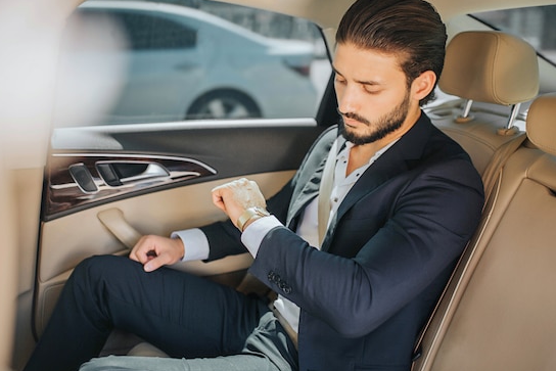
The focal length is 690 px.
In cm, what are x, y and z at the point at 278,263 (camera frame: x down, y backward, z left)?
(15, -136, 0)

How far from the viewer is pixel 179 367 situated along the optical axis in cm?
141

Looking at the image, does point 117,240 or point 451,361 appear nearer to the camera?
point 451,361

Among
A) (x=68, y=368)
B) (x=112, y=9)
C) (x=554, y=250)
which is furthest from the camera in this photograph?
(x=112, y=9)

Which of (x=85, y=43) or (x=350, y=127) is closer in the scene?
(x=350, y=127)

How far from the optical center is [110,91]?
5.00 m

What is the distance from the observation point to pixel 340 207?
59.8 inches

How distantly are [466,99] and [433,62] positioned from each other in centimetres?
30

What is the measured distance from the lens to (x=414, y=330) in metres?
1.48

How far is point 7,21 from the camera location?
91cm

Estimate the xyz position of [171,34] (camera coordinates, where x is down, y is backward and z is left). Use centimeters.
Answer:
(-105, -479, 74)

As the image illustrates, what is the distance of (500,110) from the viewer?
192 centimetres

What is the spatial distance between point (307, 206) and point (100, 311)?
570 millimetres

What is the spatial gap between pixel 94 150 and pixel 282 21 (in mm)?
2585

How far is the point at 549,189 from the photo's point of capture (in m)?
1.46

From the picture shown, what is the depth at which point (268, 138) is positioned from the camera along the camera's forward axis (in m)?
2.24

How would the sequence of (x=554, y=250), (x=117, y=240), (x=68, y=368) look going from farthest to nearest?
(x=117, y=240)
(x=68, y=368)
(x=554, y=250)

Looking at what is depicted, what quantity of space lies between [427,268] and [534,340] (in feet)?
0.79

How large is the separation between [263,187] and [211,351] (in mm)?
661

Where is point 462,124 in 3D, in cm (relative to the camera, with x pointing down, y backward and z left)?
(-16, -184, -49)

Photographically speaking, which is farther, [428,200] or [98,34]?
[98,34]

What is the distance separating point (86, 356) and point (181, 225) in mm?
575

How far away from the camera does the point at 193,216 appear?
2144mm
